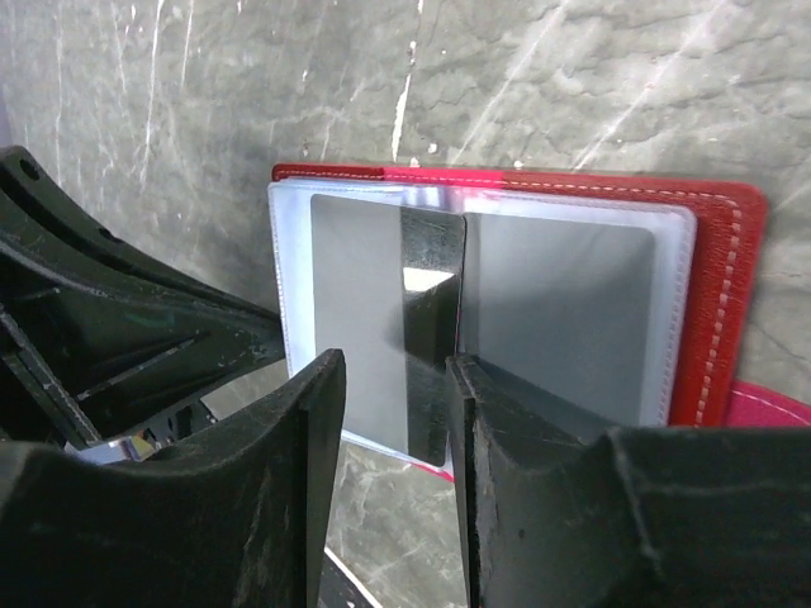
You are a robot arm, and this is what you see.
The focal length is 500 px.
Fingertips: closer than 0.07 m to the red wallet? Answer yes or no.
no

